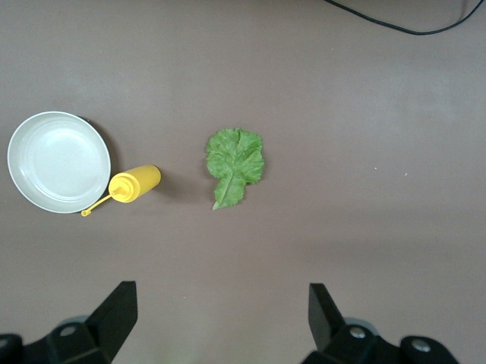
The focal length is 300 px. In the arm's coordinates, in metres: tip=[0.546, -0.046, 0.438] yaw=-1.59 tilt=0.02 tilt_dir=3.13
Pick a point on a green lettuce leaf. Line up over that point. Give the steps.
Green lettuce leaf: at (235, 163)
Where the gripper would land: (237, 185)
Error right in the picture ≈ -0.004 m
Error up in the picture ≈ 0.044 m
Picture right, in the arm's axes = (cos(yaw), sin(yaw)) = (cos(-1.59), sin(-1.59)) = (-0.019, -1.000)
Picture up, in the arm's axes = (-sin(yaw), cos(yaw)) = (1.000, -0.019)
Move = error right * picture right + error up * picture up = -0.004 * (-0.019, -1.000) + 0.044 * (1.000, -0.019) = (0.044, 0.003) m
Target = tip + move = (0.546, -0.046) + (0.044, 0.003) = (0.590, -0.043) m
Length of the move = sqrt(0.044^2 + 0.003^2) = 0.044 m
Lined up before the move (within 0.02 m)? 0.044 >= 0.02, so no
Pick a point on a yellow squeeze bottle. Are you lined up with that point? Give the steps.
Yellow squeeze bottle: at (135, 184)
Where the gripper would land: (237, 185)
Error right in the picture ≈ -0.156 m
Error up in the picture ≈ 0.020 m
Picture right, in the arm's axes = (cos(yaw), sin(yaw)) = (cos(-1.59), sin(-1.59)) = (-0.019, -1.000)
Picture up, in the arm's axes = (-sin(yaw), cos(yaw)) = (1.000, -0.019)
Move = error right * picture right + error up * picture up = -0.156 * (-0.019, -1.000) + 0.020 * (1.000, -0.019) = (0.023, 0.156) m
Target = tip + move = (0.546, -0.046) + (0.023, 0.156) = (0.569, 0.110) m
Length of the move = sqrt(0.023^2 + 0.156^2) = 0.158 m
Lined up (within 0.02 m)? 0.158 >= 0.02, so no
